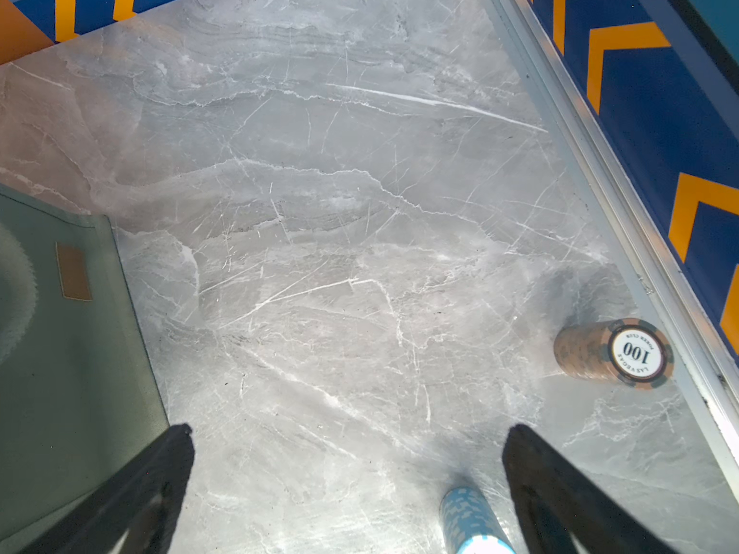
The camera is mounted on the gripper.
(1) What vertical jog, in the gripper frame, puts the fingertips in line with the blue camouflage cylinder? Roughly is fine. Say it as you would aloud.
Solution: down: thirteen centimetres
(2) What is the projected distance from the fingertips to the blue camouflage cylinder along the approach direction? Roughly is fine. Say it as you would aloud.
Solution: four centimetres
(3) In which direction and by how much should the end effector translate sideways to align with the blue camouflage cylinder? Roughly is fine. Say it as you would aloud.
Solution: right: seven centimetres
